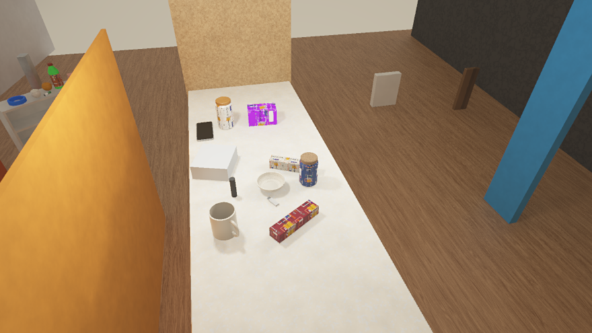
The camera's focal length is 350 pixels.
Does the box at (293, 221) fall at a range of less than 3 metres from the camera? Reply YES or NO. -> YES
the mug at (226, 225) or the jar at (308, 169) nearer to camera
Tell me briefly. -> The mug is nearer.
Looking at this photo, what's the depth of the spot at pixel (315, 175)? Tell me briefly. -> Around 1.25 metres.
